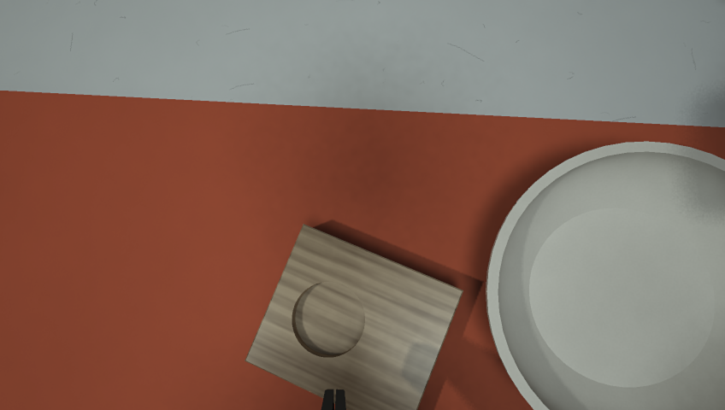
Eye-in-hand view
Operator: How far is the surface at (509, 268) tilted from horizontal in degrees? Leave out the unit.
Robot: 45
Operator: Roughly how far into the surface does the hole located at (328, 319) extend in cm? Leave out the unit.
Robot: 0.6
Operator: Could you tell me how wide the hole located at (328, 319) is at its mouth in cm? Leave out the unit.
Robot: 2.9
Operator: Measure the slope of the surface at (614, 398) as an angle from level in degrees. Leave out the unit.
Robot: 33
